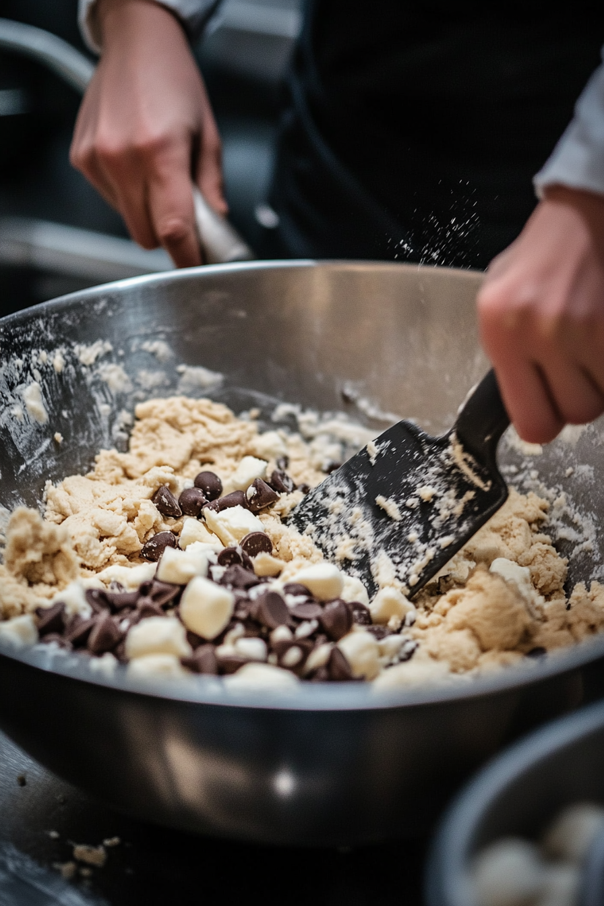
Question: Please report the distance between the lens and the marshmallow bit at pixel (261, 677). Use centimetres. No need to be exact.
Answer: 52 cm

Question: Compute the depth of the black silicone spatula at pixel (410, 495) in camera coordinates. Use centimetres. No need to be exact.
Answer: 66 cm

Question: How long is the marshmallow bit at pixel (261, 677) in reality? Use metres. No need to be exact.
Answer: 0.03 m

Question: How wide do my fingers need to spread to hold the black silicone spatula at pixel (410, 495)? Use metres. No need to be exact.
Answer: 0.07 m

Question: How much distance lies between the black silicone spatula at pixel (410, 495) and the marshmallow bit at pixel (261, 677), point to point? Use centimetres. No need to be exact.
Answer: 18 cm

